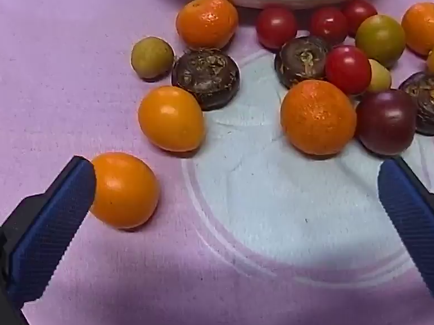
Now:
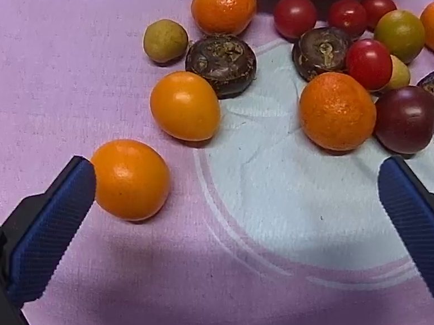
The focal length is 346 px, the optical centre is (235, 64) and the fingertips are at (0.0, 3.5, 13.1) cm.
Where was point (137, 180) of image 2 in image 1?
[128, 190]
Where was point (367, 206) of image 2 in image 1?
[350, 207]
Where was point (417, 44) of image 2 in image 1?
[397, 47]
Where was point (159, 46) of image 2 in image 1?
[146, 63]
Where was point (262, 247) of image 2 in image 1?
[249, 250]
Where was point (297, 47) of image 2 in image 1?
[278, 58]
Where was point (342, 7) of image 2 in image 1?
[322, 16]
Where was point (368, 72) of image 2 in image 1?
[346, 78]
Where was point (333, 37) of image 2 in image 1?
[313, 46]
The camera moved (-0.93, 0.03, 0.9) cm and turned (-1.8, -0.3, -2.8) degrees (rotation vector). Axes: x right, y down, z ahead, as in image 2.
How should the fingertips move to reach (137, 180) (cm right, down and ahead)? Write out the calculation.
Match in image 1: (128, 190)
Lens distortion: too large to triangulate
Depth ≈ 13.8 cm
Right of the camera ≈ -4.2 cm
Down from the camera ≈ 5.0 cm
Offset = (right, down, depth) - fingertips = (-4.2, 5.0, 13.8) - (0.0, 3.5, 13.1) = (-4.2, 1.5, 0.7) cm
If I closed now, would that point be between the fingertips? maybe
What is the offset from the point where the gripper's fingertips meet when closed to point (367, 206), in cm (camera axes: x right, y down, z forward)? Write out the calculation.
Match in image 1: (350, 207)
Lens distortion: too large to triangulate
Depth ≈ 16.2 cm
Right of the camera ≈ 6.9 cm
Down from the camera ≈ 7.5 cm
Offset = (right, down, depth) - fingertips = (6.9, 7.5, 16.2) - (0.0, 3.5, 13.1) = (6.9, 4.0, 3.1) cm
If I closed now, would that point be between the fingertips? no
